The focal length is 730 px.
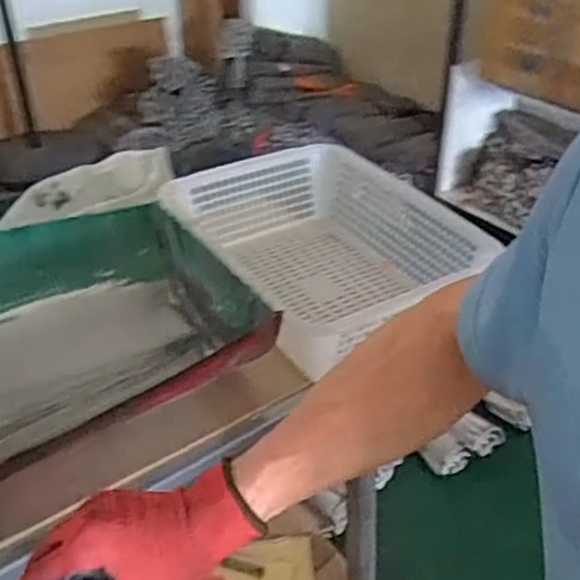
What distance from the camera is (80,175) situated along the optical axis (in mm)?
1344

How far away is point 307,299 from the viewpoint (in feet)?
3.041

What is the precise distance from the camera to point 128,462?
72.1 centimetres

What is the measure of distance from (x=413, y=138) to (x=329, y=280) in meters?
1.068

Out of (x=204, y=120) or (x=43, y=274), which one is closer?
(x=43, y=274)

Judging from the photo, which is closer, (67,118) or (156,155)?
(156,155)

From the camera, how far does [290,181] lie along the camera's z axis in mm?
1016

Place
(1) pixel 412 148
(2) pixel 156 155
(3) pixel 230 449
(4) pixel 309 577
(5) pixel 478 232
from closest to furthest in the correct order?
1. (3) pixel 230 449
2. (5) pixel 478 232
3. (4) pixel 309 577
4. (2) pixel 156 155
5. (1) pixel 412 148

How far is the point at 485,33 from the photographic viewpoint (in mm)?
1607

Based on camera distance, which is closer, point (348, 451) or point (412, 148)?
point (348, 451)

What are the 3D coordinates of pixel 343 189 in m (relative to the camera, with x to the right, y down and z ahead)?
(0.076, -0.142, 1.026)

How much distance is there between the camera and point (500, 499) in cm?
121.3

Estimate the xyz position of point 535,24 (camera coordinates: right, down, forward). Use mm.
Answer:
(482, -522, 1389)

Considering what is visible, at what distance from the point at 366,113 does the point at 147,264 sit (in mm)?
1308

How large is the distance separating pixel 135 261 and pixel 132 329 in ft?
0.302

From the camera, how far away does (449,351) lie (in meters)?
0.490

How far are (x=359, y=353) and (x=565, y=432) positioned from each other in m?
0.219

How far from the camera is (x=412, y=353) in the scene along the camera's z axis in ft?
1.612

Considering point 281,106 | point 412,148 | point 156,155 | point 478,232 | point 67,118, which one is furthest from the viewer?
point 67,118

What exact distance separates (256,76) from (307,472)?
1.839 m

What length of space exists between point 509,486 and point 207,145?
4.660ft

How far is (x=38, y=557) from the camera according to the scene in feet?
1.553

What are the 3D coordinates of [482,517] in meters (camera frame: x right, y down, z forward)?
(0.317, 0.372, 1.213)
